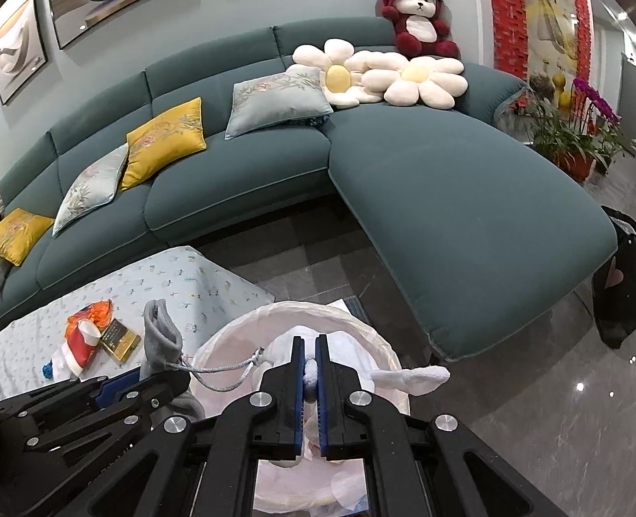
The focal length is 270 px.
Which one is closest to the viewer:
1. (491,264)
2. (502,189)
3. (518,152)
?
(491,264)

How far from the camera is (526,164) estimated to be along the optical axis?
0.631 m

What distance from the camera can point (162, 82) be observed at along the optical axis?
41.60 inches

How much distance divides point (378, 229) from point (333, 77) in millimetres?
974

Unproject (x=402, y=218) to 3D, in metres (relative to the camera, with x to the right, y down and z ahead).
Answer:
(0.177, -0.086, 0.561)

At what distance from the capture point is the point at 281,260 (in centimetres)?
107.4

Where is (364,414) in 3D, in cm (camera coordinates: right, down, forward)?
(1.3, 4.2, 6.5)

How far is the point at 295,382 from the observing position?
3.28 inches

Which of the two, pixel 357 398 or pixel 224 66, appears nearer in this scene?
pixel 357 398

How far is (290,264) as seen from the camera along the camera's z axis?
3.461 feet

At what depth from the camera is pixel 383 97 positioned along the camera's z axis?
1120 millimetres

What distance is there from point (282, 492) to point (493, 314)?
421 millimetres

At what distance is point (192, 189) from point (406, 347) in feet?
2.794

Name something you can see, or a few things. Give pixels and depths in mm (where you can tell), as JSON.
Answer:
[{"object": "plush bear", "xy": [421, 21]}, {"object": "white glove", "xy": [416, 374]}, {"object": "bin", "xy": [379, 347], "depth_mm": 295}]

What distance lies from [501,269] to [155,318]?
52.6cm

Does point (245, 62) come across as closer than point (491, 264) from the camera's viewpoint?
No

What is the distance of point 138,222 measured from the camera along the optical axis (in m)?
0.835

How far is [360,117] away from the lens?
0.973m
